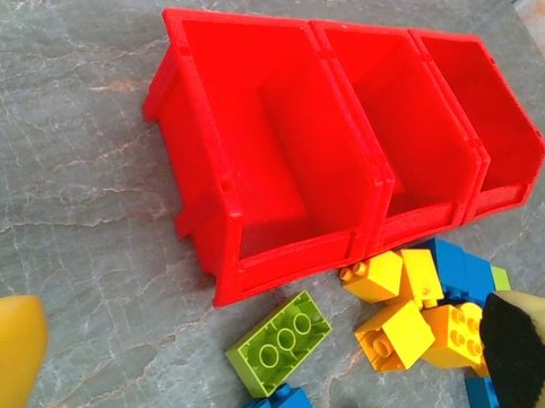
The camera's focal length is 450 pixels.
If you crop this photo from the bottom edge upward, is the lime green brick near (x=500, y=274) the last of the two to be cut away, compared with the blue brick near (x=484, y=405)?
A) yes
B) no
A) yes
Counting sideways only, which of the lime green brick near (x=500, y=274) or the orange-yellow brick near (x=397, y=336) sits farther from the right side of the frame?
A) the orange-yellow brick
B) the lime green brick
A) the orange-yellow brick
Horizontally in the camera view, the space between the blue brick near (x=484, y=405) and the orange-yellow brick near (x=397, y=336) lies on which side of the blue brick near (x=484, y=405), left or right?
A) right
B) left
B) left
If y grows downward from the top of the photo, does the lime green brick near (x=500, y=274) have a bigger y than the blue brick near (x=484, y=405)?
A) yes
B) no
B) no
